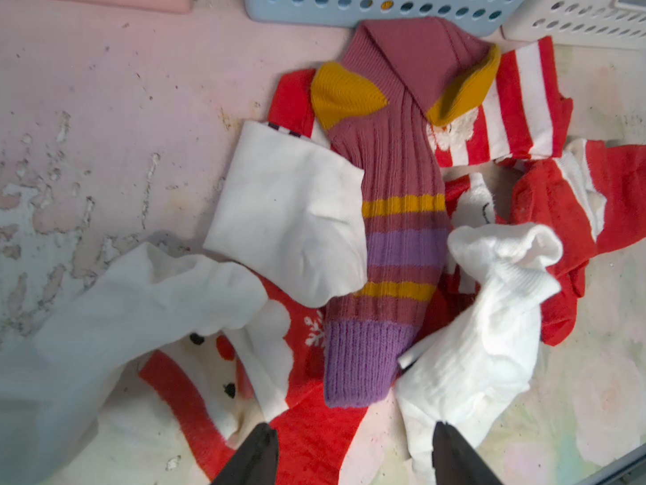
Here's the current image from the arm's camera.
Prompt: How far does the TCP still need to travel forward to reach the level of the red sock seen at (322, 437)? [mm]
Response: 47 millimeters

Prompt: Does the crumpled white sock seen at (484, 340) lie on the left-hand or right-hand side of the gripper?
Response: right

Prompt: How much approach distance remains between the fingertips and the crumpled white sock seen at (484, 340)? [mm]
Response: 44 millimeters

Prompt: Is the red sock seen at (322, 437) on the gripper's line, within 46 millimeters?
Response: nope

